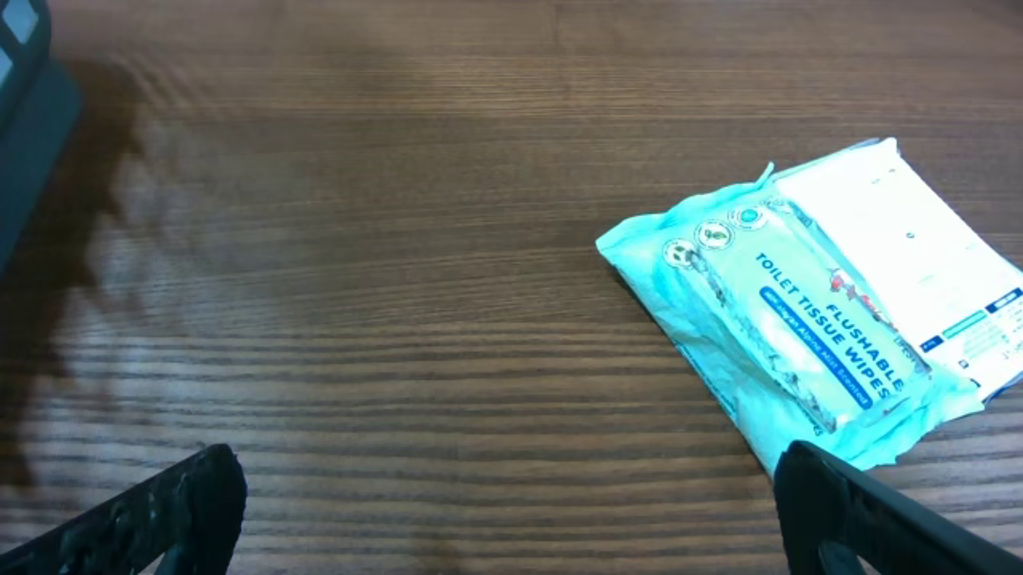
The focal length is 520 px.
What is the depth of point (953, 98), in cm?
30.7
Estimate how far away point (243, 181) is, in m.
0.243
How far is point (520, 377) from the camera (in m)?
0.205
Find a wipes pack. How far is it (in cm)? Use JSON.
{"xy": [793, 272], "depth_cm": 18.8}
